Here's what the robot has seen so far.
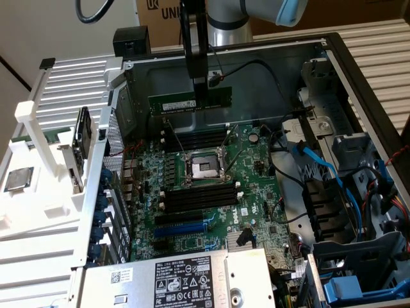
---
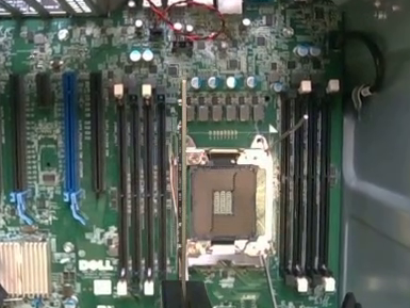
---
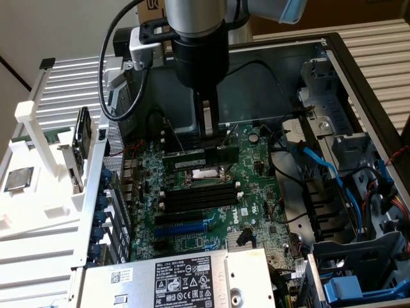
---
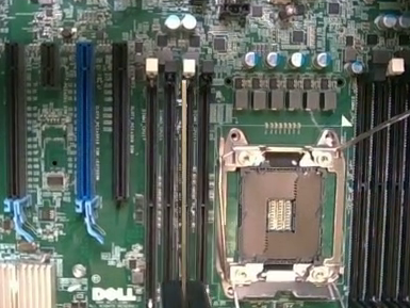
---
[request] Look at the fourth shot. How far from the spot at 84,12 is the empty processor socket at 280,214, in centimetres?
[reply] 17.0 cm
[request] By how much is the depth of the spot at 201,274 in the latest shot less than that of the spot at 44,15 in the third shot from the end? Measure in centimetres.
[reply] 4.2 cm
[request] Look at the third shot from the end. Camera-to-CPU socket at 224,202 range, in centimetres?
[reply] 33.4 cm
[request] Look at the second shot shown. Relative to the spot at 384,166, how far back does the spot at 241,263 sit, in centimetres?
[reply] 4.4 cm
